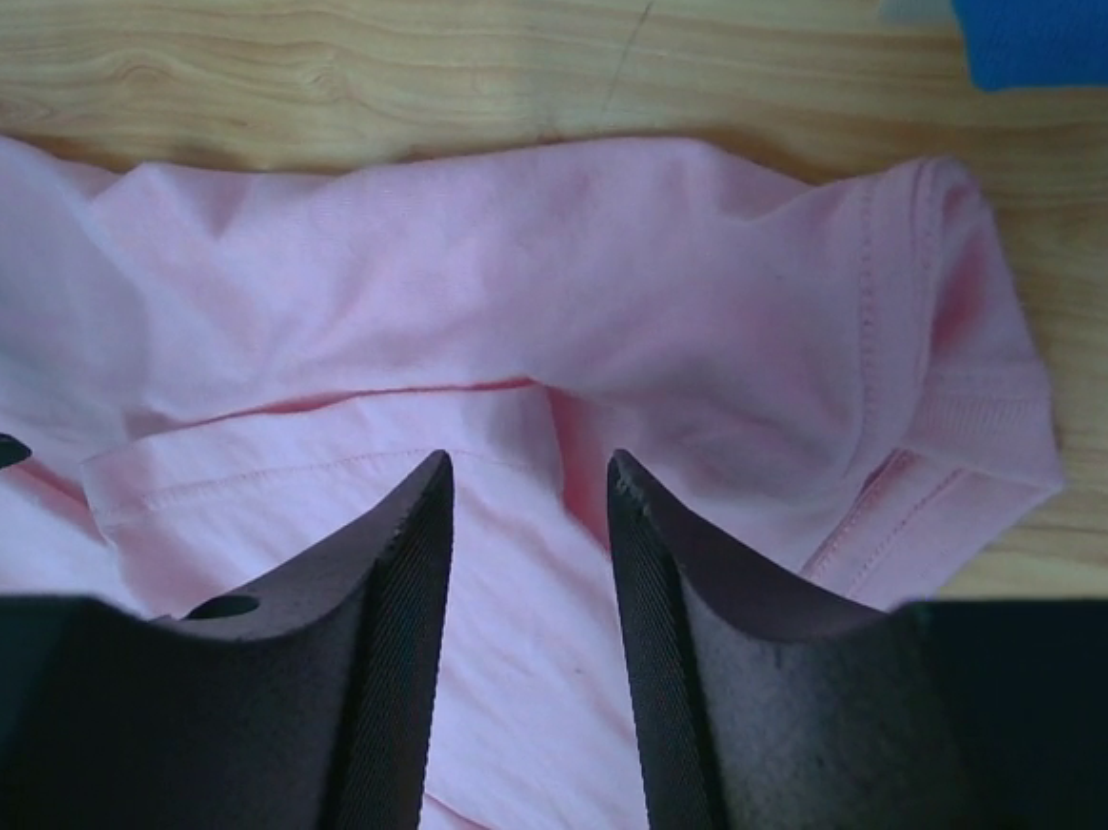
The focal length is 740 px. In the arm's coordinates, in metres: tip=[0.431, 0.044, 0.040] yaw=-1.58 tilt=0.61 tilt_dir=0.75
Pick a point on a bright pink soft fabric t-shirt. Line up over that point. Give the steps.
Bright pink soft fabric t-shirt: pixel (225, 355)
Spot straight below the gripper: (558, 439)
Error right in the picture ≈ -0.102 m
Error up in the picture ≈ 0.000 m
Picture right, in the arm's axes = (cos(yaw), sin(yaw)) = (cos(-1.58), sin(-1.58)) = (-0.009, -1.000)
Picture up, in the arm's axes = (-sin(yaw), cos(yaw)) = (1.000, -0.009)
Move = error right × picture right + error up × picture up = -0.102 × (-0.009, -1.000) + 0.000 × (1.000, -0.009) = (0.001, 0.102) m
Goal = tip + move = (0.431, 0.044) + (0.001, 0.102) = (0.432, 0.146) m
Distance to move = √(0.001² + 0.102²) = 0.102 m
Lined up before the move (within 0.02 m)? 0.102 ≥ 0.02, so no
